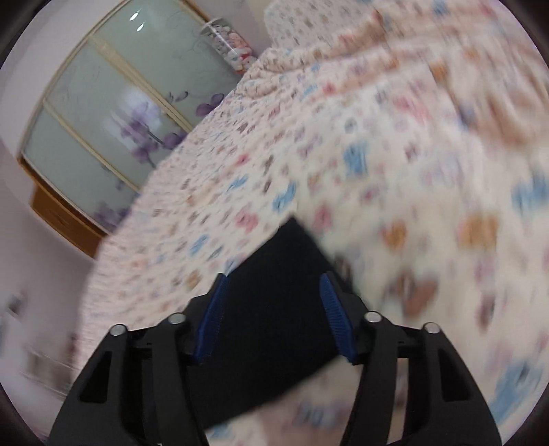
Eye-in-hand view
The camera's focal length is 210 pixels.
> Which one is more in the foreground, point [216, 223] or point [233, 268]?
point [233, 268]
> Which has the larger depth value, point [242, 57] or point [248, 406]?
point [242, 57]
> Please compute the straight-line distance between point [400, 205] and point [248, 406].
220 mm
> Estimate how far from the lens point [389, 346] is.
57 mm
> Guess how far point [201, 132] is from the lens.
893 mm
> Distance of point [400, 205] from the lens?
153 mm
> If I drew a straight line from point [201, 132] to point [242, 57], how long would it be?
1104 mm
